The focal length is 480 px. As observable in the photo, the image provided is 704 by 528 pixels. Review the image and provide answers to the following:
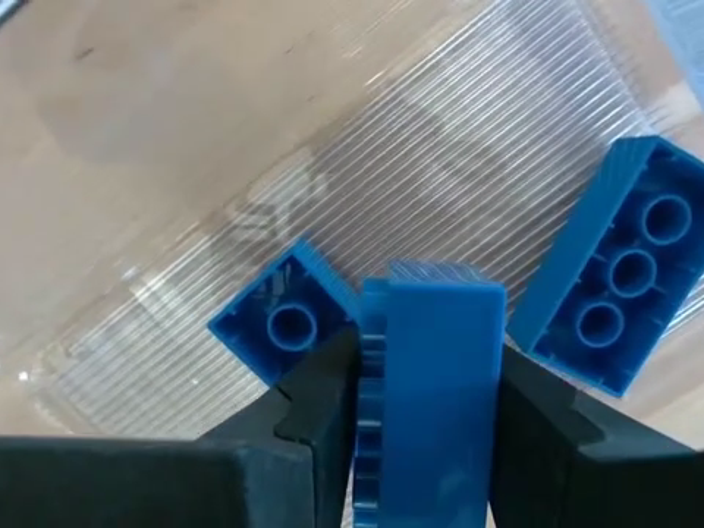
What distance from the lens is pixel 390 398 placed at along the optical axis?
0.258ft

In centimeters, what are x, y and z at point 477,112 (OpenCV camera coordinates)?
(3.9, -4.7, 14.5)

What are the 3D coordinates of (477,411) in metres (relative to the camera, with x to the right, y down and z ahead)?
(0.021, 0.025, 0.079)

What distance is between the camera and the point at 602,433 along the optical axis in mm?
60

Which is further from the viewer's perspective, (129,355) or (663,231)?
(129,355)

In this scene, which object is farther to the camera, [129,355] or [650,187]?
[129,355]

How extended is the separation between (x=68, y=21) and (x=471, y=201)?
131 mm

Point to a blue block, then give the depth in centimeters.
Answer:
[430,365], 7.8 centimeters

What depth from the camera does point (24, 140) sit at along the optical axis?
0.470ft

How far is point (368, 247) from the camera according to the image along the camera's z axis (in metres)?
0.151

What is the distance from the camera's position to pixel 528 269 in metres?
0.153

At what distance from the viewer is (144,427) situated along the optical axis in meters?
0.159

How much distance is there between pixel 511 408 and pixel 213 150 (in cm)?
11.4

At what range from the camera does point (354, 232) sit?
150 mm

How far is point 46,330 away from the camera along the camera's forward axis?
0.153 metres

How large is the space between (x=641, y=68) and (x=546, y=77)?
31mm

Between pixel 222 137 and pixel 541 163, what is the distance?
10.0cm
